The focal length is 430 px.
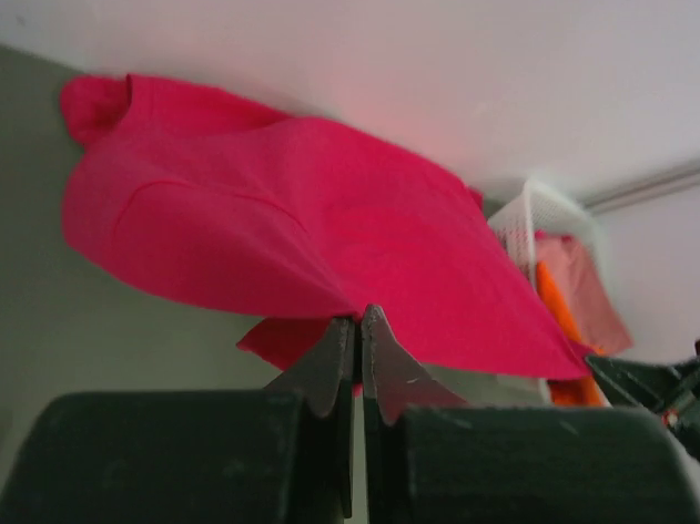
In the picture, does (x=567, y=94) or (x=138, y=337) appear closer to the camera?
(x=138, y=337)

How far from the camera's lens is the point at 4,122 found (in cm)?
35.7

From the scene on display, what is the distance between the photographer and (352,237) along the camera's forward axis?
18.45 inches

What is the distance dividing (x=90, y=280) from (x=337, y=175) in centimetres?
25.9

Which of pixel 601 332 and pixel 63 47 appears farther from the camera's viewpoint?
pixel 601 332

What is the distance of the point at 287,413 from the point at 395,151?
533 millimetres

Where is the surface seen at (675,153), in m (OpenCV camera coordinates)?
(0.465, -0.156, 0.606)

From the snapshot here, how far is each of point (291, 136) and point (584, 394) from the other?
468 mm

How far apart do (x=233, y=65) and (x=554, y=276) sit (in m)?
0.60

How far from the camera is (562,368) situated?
1.479 ft

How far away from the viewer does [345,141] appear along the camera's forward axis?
0.49 m

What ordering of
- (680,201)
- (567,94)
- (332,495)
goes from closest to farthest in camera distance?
(332,495)
(567,94)
(680,201)

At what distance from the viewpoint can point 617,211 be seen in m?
0.79

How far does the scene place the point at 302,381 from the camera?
0.09 metres

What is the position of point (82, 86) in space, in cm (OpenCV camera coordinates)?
(-24.0, -15.7, 38.8)

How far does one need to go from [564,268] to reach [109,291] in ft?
2.31

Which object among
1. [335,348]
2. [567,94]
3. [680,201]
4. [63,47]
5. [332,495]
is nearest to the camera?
[332,495]

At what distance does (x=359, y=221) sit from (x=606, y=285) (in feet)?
1.88

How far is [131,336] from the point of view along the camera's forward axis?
1.251 feet

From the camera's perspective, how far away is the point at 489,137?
534 millimetres

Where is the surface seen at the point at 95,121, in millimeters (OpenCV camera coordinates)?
(-231, -128, 392)

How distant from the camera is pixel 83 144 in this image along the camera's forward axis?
38.6cm

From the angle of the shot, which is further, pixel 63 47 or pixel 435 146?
pixel 435 146
